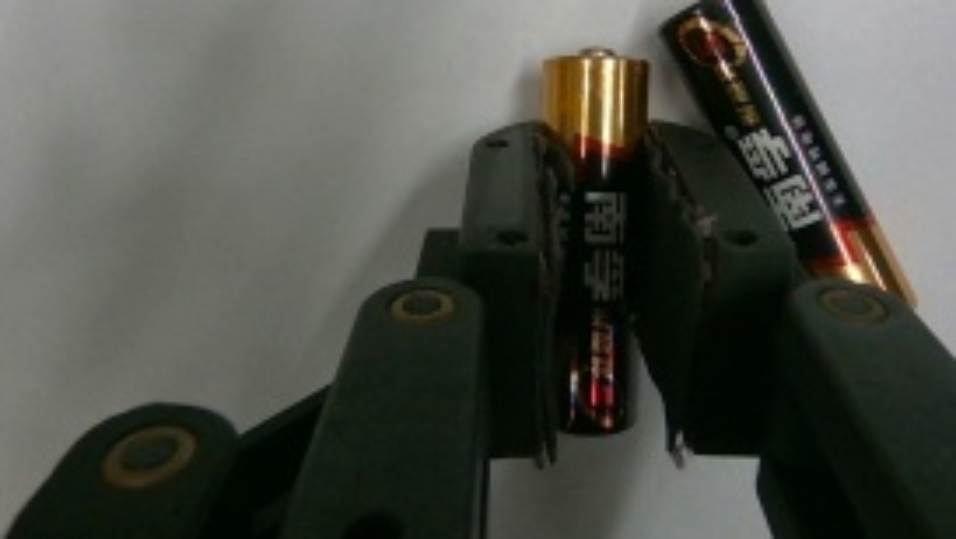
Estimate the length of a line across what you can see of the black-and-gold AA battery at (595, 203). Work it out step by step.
True size ≈ 4.5 cm
Opposite edges: (595, 50), (595, 432)
Size in the image = 432 − 50 = 382 px
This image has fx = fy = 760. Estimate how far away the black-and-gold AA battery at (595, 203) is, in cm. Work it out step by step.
Depth = focal length × true size / size in the image = 760 × 4.5 / 382 = 9.0 cm
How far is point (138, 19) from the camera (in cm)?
11.0
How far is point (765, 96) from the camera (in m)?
0.096
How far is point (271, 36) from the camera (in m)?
0.110
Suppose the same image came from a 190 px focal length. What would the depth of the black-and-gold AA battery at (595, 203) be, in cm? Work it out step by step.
Depth = focal length × true size / size in the image = 190 × 4.5 / 382 = 2.2 cm
